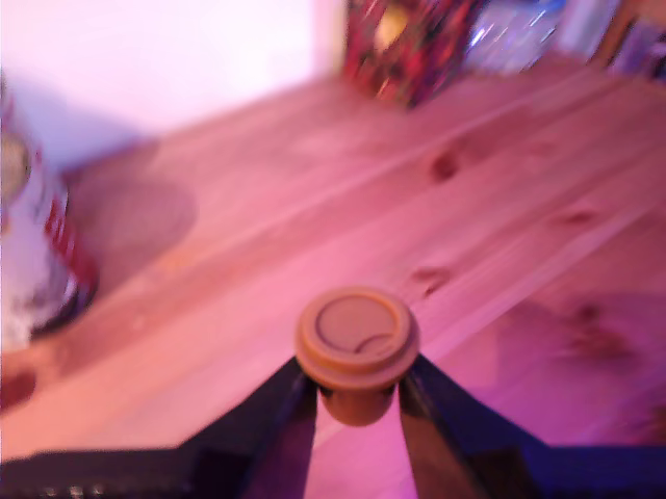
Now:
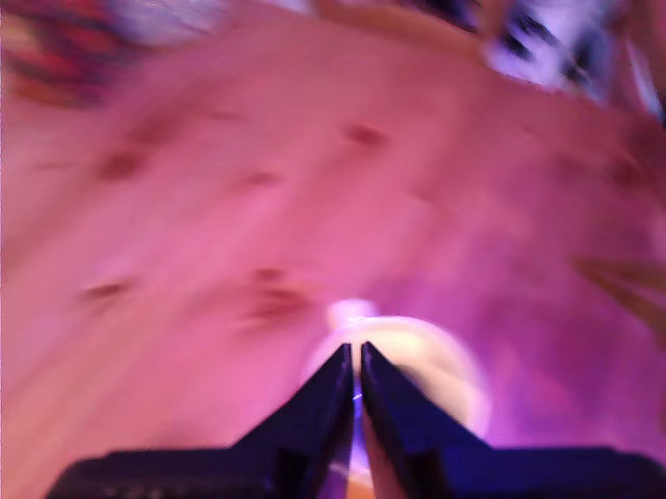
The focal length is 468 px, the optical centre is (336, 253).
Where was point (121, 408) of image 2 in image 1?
hidden
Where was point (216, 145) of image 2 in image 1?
[533, 175]
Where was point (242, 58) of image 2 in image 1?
[558, 103]
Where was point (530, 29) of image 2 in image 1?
out of view
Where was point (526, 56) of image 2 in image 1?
out of view
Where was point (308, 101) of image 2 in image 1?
[627, 159]
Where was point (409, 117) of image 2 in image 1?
out of view
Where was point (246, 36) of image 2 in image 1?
[561, 84]
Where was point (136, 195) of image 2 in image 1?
[455, 199]
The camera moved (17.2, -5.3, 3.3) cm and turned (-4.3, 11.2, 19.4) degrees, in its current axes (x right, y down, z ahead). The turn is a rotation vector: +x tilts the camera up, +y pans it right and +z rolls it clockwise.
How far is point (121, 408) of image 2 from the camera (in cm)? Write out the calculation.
Match in image 1: hidden, so can't triangulate
Estimated depth ≈ 30.9 cm
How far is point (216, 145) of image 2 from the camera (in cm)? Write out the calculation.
Match in image 1: (533, 175)
Lens distortion: small
Corrected for the turn = (533, 175) rotated by (4.3, -11.2, -19.4) degrees = (396, 100)
Shift in x = 396 - 216 = 180 px
Pixels from centre = 396 - 336 = 60 px
Depth = (focal length * move right - pixels from centre * move ahead) / shift = (468 * 17.2 - 60 * 3.3) / 180 = (8049.6 - 198) / 180 = 7851.6 / 180 = 43.6 cm
